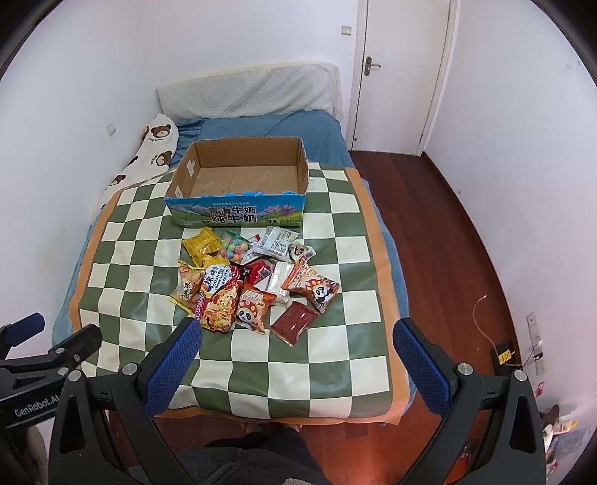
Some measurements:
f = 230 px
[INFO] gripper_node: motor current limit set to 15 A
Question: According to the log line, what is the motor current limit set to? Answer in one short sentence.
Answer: The motor current limit is set to 15 A.

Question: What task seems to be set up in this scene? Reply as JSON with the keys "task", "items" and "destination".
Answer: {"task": "packing", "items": "snack packets", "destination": "open cardboard box"}

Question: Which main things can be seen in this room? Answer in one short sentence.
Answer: There is a bed, a checked cover, an open cardboard box, a pile of snack packets, a white door and a pair of gripper arms.

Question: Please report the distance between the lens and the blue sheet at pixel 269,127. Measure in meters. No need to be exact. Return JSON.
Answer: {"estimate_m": 1.4}

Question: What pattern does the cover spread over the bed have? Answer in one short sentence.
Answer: It has a green and white checkerboard pattern with an orange-tan border.

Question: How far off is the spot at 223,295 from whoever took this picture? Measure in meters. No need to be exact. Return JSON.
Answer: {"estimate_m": 0.4}

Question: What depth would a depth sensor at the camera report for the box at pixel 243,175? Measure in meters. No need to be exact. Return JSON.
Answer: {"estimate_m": 0.6}

